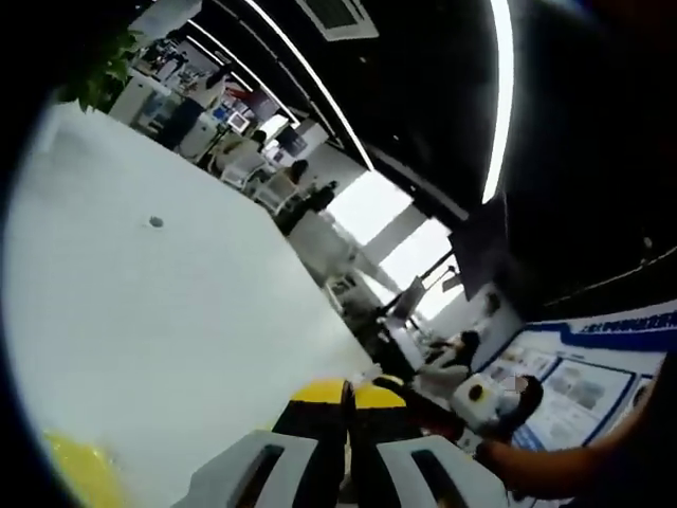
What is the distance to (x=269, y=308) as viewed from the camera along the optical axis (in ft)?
1.71

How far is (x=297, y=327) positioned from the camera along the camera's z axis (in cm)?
56.4

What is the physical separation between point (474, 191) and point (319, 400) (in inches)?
154.87

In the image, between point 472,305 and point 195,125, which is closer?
point 195,125

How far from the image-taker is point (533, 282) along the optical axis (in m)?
3.03

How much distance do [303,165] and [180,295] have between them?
320.3 centimetres

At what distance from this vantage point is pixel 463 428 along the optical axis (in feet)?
0.73

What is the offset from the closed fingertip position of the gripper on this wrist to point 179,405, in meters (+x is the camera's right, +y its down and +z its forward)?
(-0.200, 0.103, 0.049)

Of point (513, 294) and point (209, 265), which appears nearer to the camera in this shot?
point (209, 265)

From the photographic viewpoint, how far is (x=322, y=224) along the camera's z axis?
155.3 cm

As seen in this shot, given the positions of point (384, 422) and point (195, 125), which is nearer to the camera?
point (384, 422)

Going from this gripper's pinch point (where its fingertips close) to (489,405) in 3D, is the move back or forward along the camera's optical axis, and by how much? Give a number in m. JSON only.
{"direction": "forward", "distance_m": 0.084}

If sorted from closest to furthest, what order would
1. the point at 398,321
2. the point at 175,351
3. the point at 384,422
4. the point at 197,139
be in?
the point at 384,422 → the point at 175,351 → the point at 398,321 → the point at 197,139

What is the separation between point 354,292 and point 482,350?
298.4 cm

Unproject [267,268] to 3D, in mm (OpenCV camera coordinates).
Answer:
(-261, -24, 672)

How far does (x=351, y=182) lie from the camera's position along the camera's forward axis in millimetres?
5560

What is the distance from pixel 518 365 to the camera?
2220mm

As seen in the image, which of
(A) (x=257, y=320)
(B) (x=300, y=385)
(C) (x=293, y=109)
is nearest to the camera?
(B) (x=300, y=385)

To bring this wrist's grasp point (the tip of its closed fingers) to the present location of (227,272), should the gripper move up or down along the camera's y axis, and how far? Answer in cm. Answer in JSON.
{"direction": "up", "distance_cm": 5.9}

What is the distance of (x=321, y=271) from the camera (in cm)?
160.2

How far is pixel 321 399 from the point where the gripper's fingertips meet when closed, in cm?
4.0

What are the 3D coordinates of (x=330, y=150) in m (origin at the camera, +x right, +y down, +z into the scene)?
(-0.591, -3.743, 5.946)

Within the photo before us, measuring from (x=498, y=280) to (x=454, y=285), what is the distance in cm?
288.9

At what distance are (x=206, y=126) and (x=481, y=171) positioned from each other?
12.380 feet

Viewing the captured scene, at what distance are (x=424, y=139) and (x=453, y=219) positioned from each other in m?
2.00

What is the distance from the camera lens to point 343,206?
18.041 feet

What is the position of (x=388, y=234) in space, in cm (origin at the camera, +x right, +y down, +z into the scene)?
(88.3, -95.5, 505.2)
